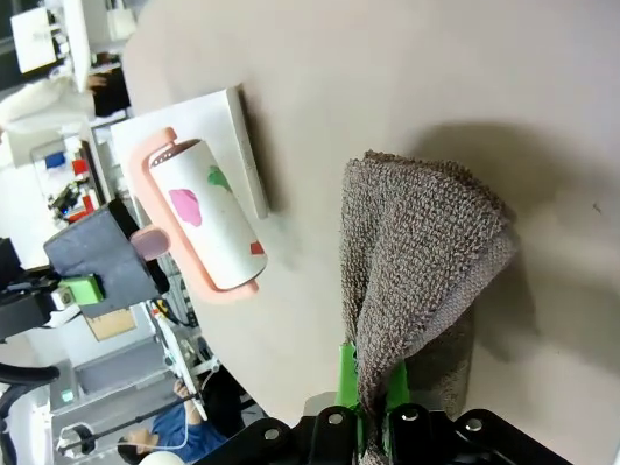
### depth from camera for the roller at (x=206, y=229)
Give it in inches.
That's 10.5 inches.

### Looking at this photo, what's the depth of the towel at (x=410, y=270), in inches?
It's roughly 4.5 inches from the lens.

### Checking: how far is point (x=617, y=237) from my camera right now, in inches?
Close to 4.5 inches.

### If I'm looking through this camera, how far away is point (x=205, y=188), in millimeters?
Estimated at 264 millimeters.

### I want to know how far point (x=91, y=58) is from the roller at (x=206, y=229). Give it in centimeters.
Around 127.0 centimeters.

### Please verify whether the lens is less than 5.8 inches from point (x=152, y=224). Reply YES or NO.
NO.

